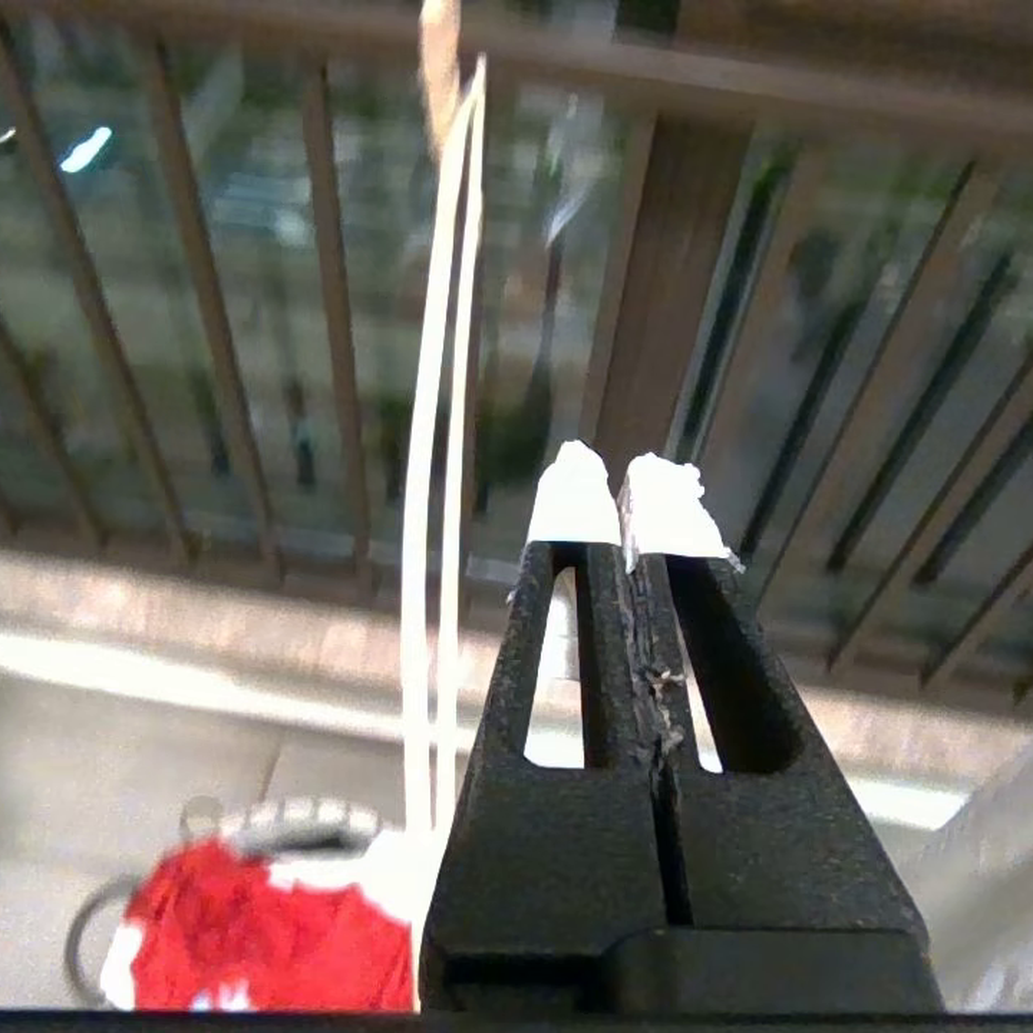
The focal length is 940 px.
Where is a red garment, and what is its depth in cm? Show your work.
Location: (254, 944)
Edge pixels: (142, 926), (405, 926)
Span in the image = 405 - 142 = 263 px
Actual span ~ 27.0 cm
Depth = focal length * actual span / span in the image = 940 * 27.0 / 263 = 96.5 cm
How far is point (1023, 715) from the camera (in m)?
1.232
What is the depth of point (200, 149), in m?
0.778
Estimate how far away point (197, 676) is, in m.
1.381
